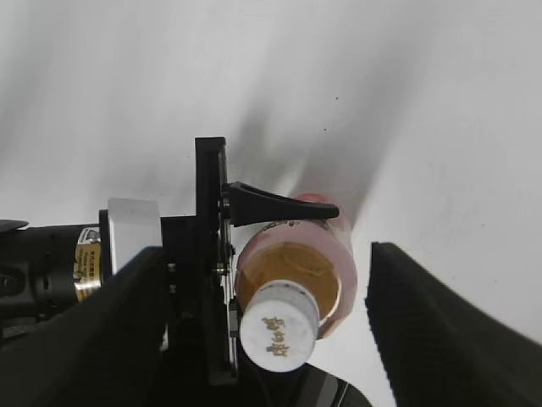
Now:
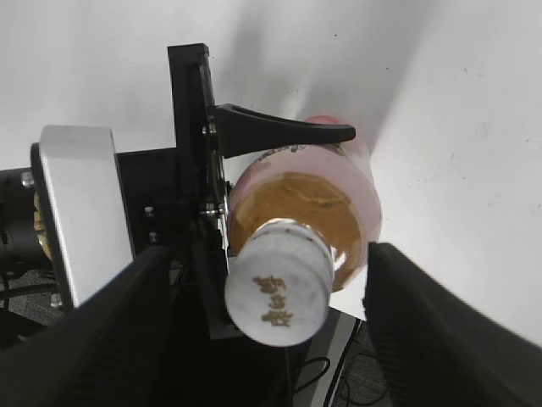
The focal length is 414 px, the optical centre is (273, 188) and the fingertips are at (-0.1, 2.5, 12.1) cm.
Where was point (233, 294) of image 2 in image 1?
[246, 330]
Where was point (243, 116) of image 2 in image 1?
[251, 194]
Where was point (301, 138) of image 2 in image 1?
[296, 213]
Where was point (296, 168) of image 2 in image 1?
[293, 239]
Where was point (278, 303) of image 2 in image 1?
[279, 337]
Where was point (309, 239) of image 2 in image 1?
[302, 292]
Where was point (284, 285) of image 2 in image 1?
[284, 324]
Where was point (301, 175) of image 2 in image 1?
[297, 245]
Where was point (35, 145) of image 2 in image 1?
[103, 211]
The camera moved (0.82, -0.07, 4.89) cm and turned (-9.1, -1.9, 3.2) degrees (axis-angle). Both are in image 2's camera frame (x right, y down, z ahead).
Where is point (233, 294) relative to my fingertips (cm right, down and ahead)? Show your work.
In image 1: (246, 330)
Lens distortion: small
Corrected for the turn = (246, 330) rotated by (9.1, 1.9, -3.2) degrees = (266, 260)
Shift in y = 260 - 294 = -34 px
Pixels from centre = 260 - 188 = 72 px
Depth = (focal length * move down - pixels from centre * move ahead) / shift = (414 * (-0.07) - 72 * 4.89) / (-34) = (-28.98 - 352.08) / (-34) = -381.06 / (-34) = 11.2 cm
Right of the camera = (x - centre x) * depth / focal length = (233 - 273) * 11.2 / 414 = -1.1 cm
Down from the camera = (y - centre y) * depth / focal length = (294 - 188) * 11.2 / 414 = 2.9 cm
From the fingertips = (right, down, depth) - fingertips = (-1.1, 2.9, 11.2) - (-0.1, 2.5, 12.1) = (-1.0, 0.4, -0.9) cm
Between the fingers? yes
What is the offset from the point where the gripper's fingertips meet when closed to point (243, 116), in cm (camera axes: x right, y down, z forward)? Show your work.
In image 1: (251, 194)
Lens distortion: small
Corrected for the turn = (251, 194) rotated by (9.1, 1.9, -3.2) degrees = (263, 129)
Shift in x = 263 - 243 = 20 px
Pixels from centre = 263 - 273 = -10 px
Depth = (focal length * move right - pixels from centre * move ahead) / shift = (414 * 0.82 - (-10) * 4.89) / 20 = (339.48 - (-48.9)) / 20 = 388.38 / 20 = 19.4 cm
Right of the camera = (x - centre x) * depth / focal length = (243 - 273) * 19.4 / 414 = -1.4 cm
Down from the camera = (y - centre y) * depth / focal length = (116 - 188) * 19.4 / 414 = -3.4 cm
From the fingertips = (right, down, depth) - fingertips = (-1.4, -3.4, 19.4) - (-0.1, 2.5, 12.1) = (-1.3, -5.9, 7.3) cm
Between the fingers? no
